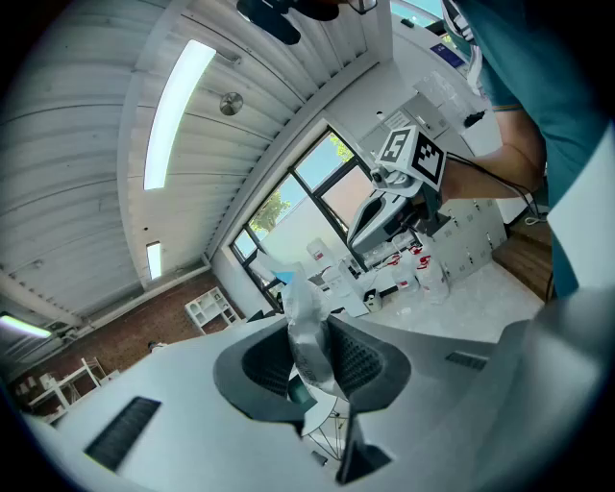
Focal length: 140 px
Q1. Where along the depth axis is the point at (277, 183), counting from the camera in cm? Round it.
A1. 287 centimetres.

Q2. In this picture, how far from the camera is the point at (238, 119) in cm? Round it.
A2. 141 centimetres.

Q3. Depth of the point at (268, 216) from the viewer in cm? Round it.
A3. 327 centimetres.

